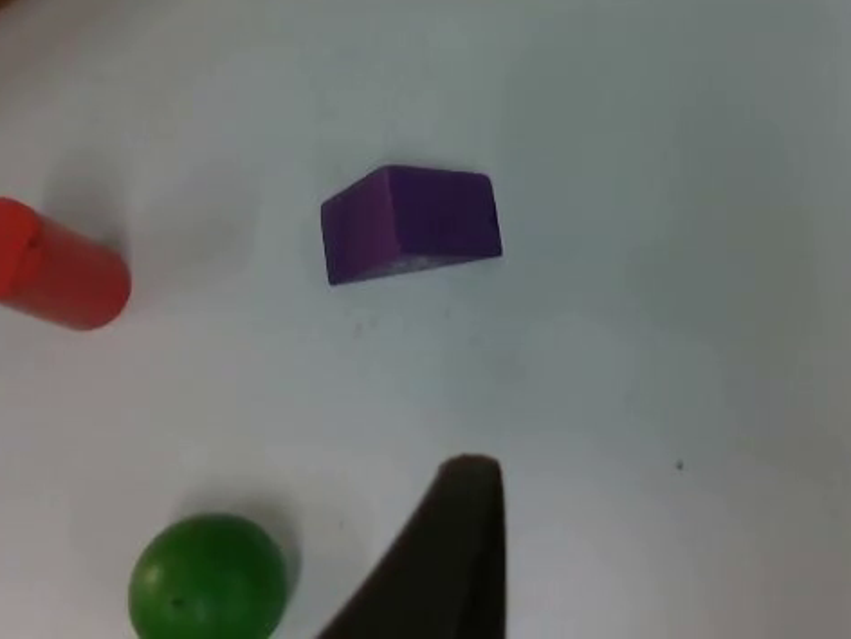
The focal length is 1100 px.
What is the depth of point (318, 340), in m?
0.360
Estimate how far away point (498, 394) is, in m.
0.353
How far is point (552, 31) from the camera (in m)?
0.384
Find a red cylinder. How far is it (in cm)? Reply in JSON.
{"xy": [42, 269], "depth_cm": 31.6}
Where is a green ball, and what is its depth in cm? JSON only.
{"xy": [206, 580], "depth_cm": 30.7}
